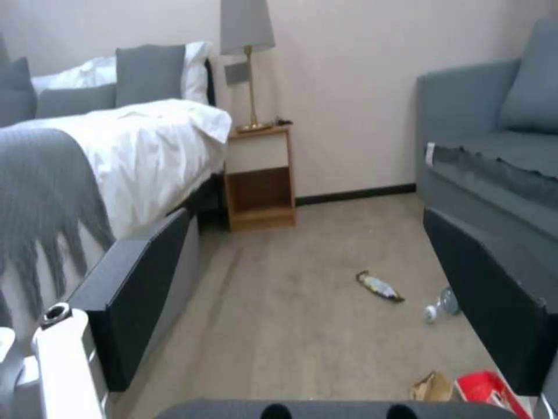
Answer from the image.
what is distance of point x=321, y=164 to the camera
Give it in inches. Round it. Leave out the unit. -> 77
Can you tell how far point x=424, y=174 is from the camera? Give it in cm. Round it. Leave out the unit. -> 171
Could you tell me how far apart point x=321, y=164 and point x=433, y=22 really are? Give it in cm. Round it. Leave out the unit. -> 94
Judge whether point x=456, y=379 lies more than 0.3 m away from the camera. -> Yep
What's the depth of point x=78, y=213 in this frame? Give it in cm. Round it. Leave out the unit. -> 58
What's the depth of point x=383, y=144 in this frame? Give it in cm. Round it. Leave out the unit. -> 190
